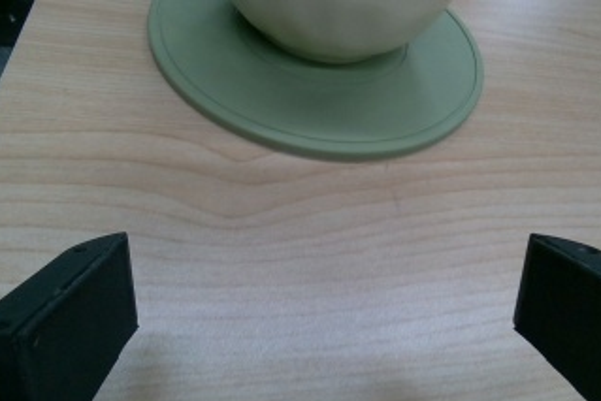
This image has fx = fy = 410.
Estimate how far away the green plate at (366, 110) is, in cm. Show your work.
Actual size ≈ 13.8 cm
Edge pixels: (165, 74), (479, 90)
Size in pixels = √((479 − 165)² + (90 − 74)²) = 314 px
Distance from the camera = focal length × actual size / size in pixels = 410 × 13.8 / 314 = 18.0 cm
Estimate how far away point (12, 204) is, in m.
0.13
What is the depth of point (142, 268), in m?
0.12
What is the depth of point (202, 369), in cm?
11.1
